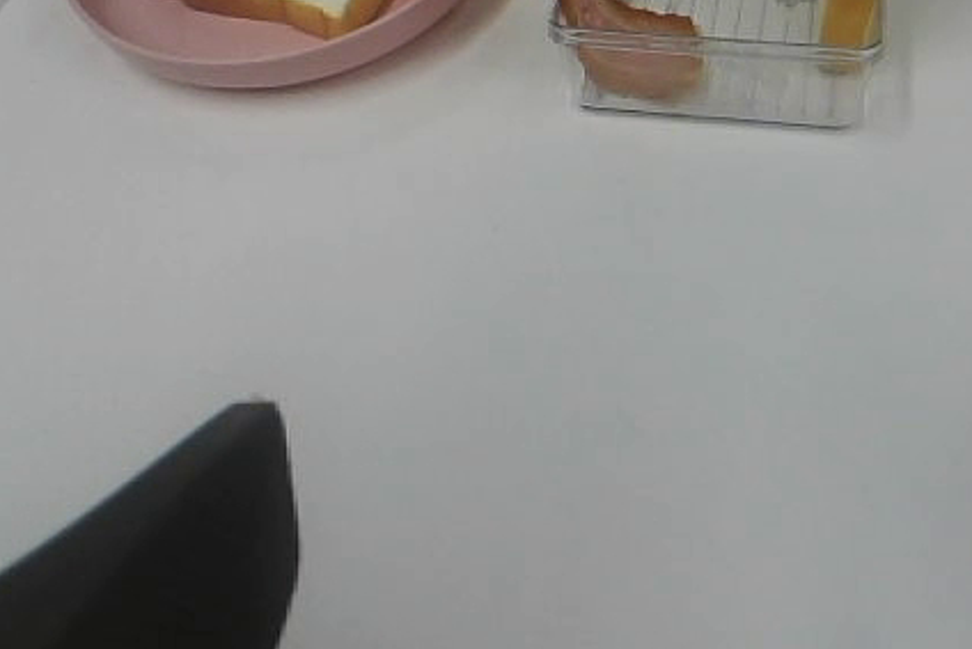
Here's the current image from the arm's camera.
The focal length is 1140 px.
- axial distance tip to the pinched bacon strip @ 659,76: 35 centimeters
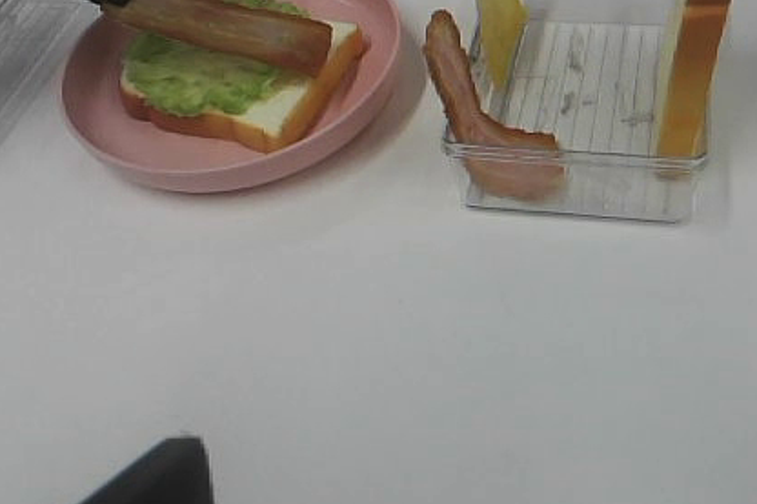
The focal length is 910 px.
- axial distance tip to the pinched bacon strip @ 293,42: 44 centimeters
